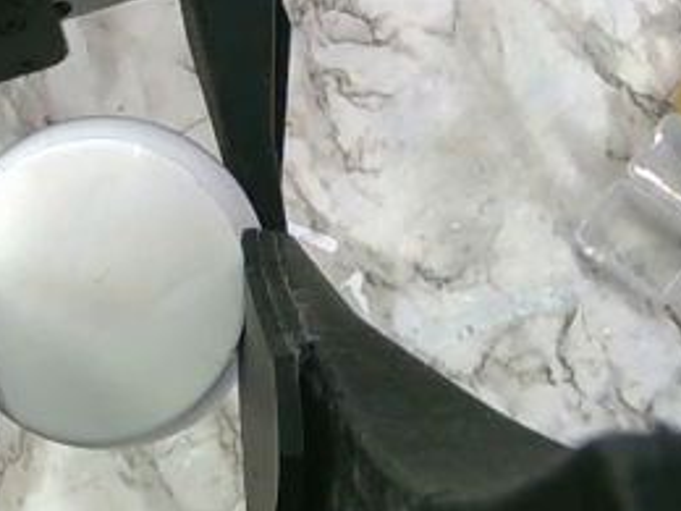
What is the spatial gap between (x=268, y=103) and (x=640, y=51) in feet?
0.893

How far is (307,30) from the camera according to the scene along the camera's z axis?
0.437 m

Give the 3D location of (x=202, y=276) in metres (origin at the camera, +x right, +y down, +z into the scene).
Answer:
(-0.017, 0.003, 0.131)

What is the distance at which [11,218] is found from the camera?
12.6cm

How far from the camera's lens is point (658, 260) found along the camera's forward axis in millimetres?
393

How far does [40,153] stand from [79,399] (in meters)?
0.031

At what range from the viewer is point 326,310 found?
11.1 cm

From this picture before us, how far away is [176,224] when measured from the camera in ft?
0.428

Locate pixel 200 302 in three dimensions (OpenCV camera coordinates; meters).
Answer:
(-0.018, 0.006, 0.131)

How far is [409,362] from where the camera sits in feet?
0.324

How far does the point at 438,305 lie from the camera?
1.325 ft

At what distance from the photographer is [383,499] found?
0.189 ft

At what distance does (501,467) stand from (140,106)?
1.369 ft

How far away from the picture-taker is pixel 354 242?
0.414 metres

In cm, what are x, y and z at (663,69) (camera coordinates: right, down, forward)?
(12.0, -7.1, 40.8)
